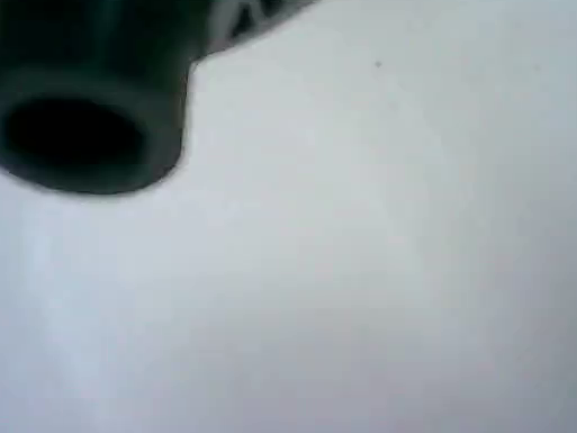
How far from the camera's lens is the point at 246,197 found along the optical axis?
195 mm

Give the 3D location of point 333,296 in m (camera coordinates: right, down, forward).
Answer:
(0.019, 0.034, 0.217)

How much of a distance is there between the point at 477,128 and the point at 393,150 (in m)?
0.031

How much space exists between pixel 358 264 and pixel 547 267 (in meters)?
0.079

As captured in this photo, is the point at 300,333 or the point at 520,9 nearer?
the point at 520,9

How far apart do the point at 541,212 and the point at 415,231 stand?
49 mm

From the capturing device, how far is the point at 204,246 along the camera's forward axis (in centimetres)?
20.5

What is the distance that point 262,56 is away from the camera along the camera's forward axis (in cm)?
16.9

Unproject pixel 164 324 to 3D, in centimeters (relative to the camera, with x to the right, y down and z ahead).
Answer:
(-5.4, 4.7, 22.5)

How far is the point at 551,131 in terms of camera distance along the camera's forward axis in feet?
0.593

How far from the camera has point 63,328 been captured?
0.227 m

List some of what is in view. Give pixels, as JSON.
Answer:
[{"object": "held sleeve", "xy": [78, 133]}]

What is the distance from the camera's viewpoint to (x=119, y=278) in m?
0.213

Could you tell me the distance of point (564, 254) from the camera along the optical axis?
0.206 metres

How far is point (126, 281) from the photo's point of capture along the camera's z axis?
0.702ft

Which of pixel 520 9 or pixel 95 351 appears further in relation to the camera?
pixel 95 351
